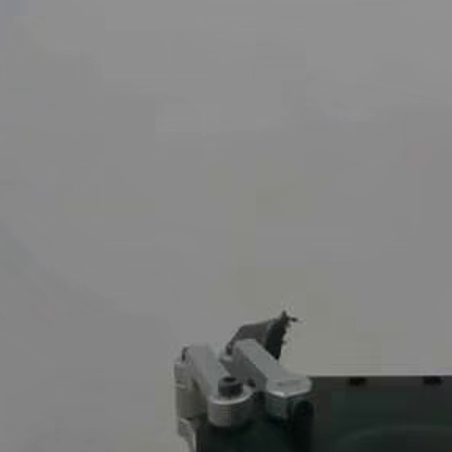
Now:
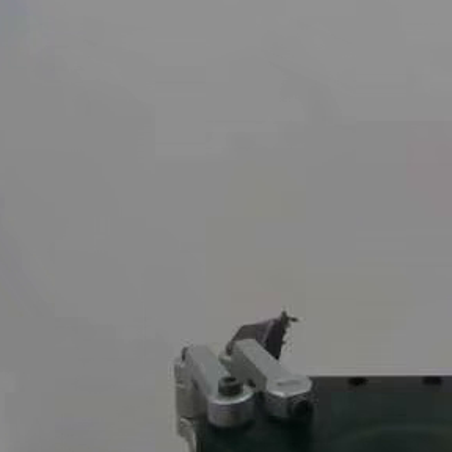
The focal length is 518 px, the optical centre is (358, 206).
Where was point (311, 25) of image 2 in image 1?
[307, 30]
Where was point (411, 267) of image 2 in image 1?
[403, 273]
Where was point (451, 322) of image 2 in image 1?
[441, 328]
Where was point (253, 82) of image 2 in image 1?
[248, 85]
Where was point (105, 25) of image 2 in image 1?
[101, 25]
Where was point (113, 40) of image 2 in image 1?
[108, 40]
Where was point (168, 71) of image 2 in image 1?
[163, 72]
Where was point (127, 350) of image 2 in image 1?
[116, 352]
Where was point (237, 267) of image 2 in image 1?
[229, 270]
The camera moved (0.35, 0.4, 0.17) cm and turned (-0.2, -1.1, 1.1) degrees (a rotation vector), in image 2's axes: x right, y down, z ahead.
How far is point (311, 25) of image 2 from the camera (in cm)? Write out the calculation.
In image 1: (307, 30)
Lens distortion: small
Corrected for the turn = (307, 30) rotated by (0.2, 1.1, -1.1) degrees = (314, 29)
Shift in y = 29 - 25 = 4 px, too small to triangulate
Depth by eye ≈ 61.6 cm
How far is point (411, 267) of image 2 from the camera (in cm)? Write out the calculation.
In image 1: (403, 273)
Lens distortion: small
Corrected for the turn = (403, 273) rotated by (0.2, 1.1, -1.1) degrees = (414, 270)
Shift in x = 414 - 411 = 3 px, too small to triangulate
Depth by eye ≈ 63.1 cm
